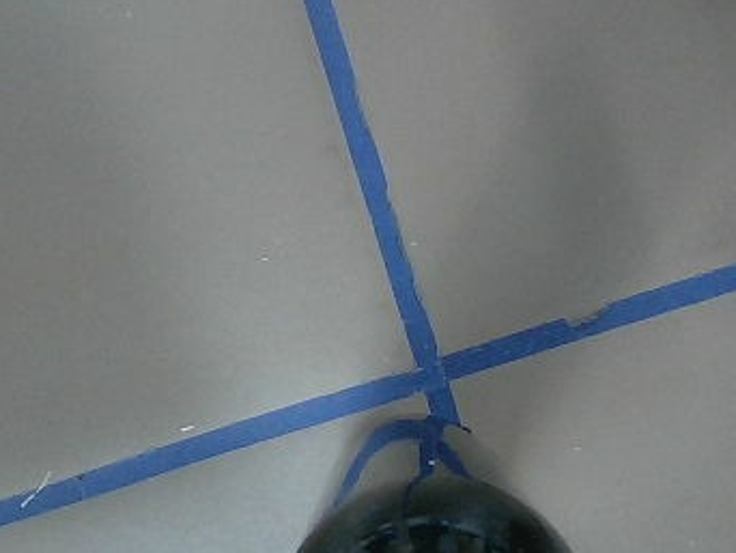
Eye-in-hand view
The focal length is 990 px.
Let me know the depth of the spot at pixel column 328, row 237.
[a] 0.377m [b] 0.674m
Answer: a
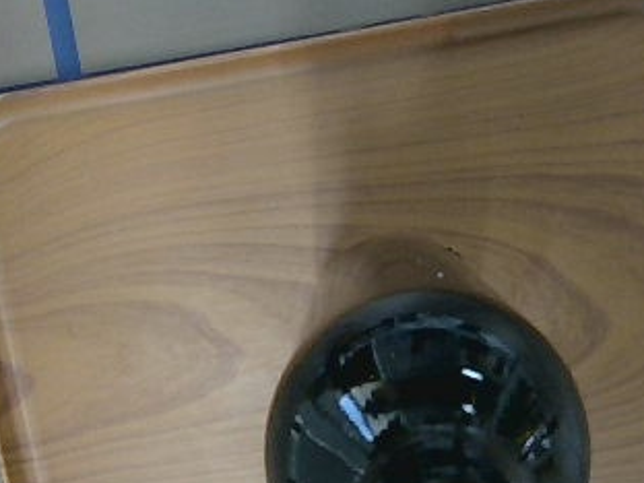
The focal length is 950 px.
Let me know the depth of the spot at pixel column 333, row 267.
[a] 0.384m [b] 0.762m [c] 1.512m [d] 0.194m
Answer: a
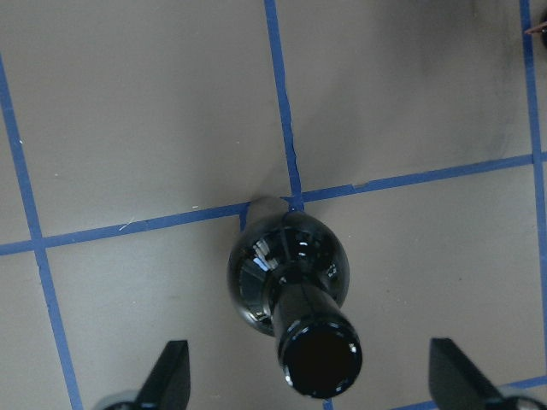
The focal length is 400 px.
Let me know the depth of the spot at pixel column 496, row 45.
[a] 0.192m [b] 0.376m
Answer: b
